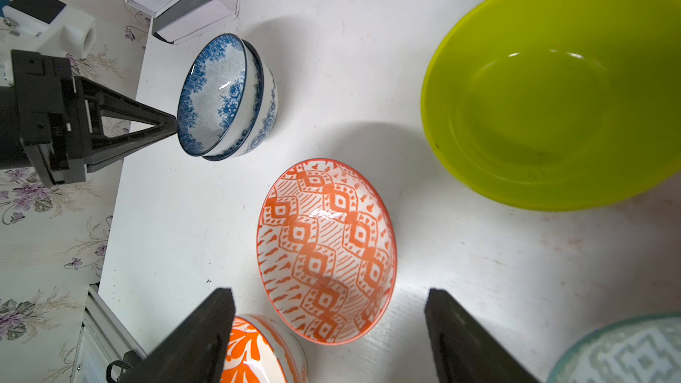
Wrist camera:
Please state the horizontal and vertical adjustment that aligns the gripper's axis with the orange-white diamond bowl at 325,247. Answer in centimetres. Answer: left by 0.1 cm and down by 7.6 cm
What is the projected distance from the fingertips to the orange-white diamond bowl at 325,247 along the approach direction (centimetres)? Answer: 10.4 cm
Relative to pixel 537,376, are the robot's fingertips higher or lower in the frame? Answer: higher
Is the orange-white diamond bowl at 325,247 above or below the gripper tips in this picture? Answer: above
